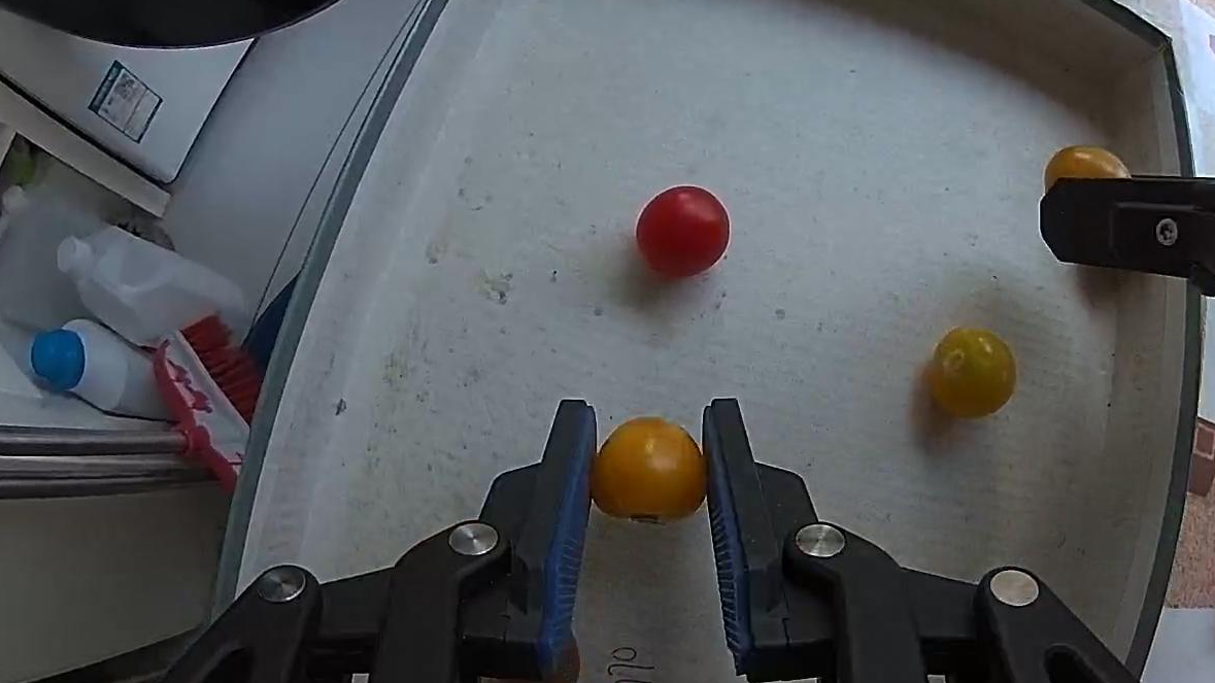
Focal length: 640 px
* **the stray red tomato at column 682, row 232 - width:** 2.0 centimeters
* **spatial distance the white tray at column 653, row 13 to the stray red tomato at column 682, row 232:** 7.3 centimeters
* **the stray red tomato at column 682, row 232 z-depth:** 13.5 centimeters
